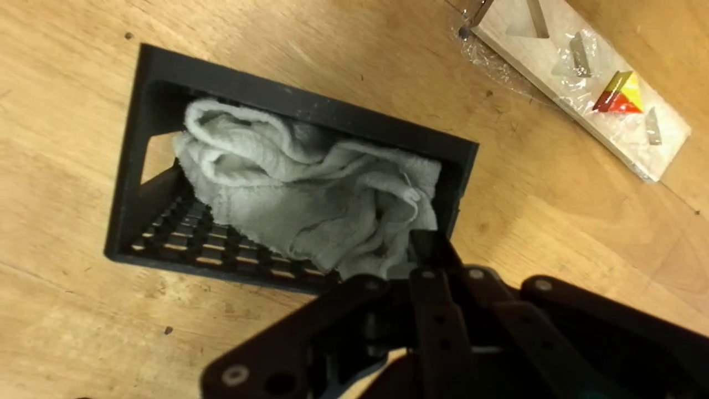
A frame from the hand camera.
Prompt: Estimate the camera's range to the black box at (x=310, y=108). (in meters)
Response: 0.15

Prompt: How far back from the lens is the crumpled whitish cloth at (x=288, y=210) in meters?
Response: 0.20

Prompt: Tell me the distance from the viewpoint to the surface at (x=368, y=332). (in meters)
Response: 0.12

Prompt: Tell me how far into the scene the surface at (x=589, y=191) sits, measured from the camera. (in meters)
Response: 0.35

Prompt: Given the surface at (x=406, y=170) and the surface at (x=686, y=173), return the one farther from the camera.
Response: surface at (x=686, y=173)

